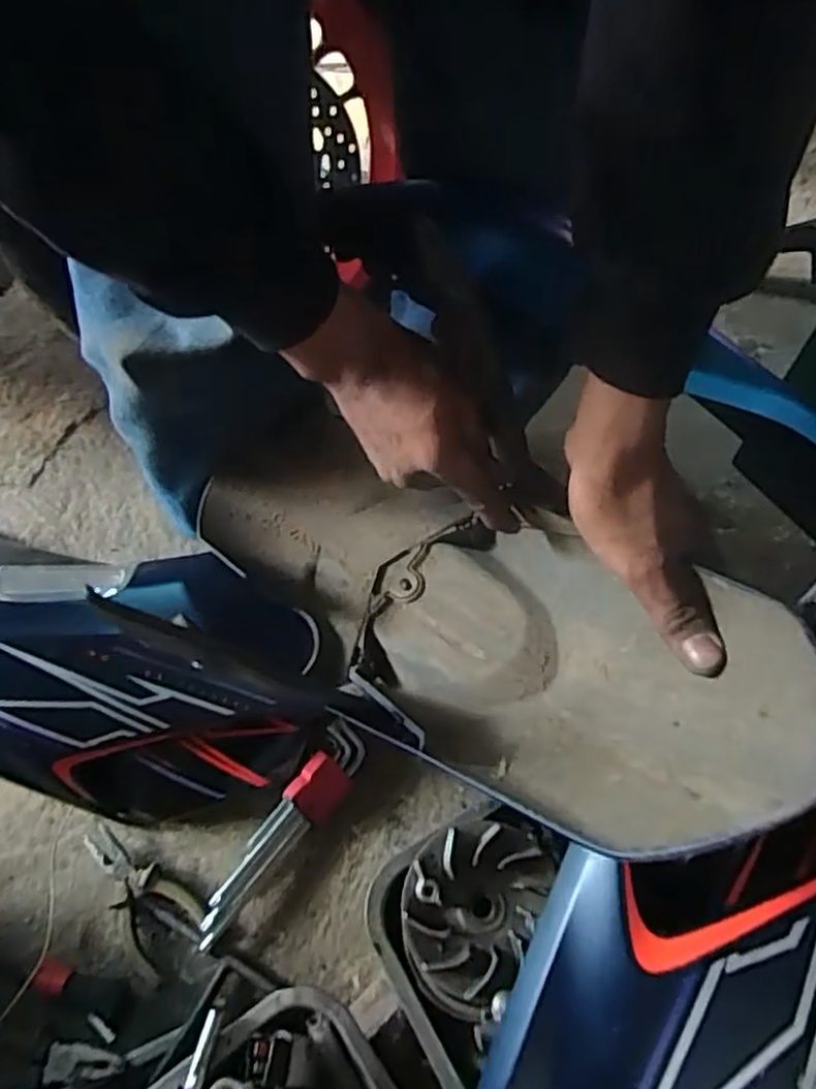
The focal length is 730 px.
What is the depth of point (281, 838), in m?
0.634
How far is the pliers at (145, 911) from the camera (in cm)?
63.5
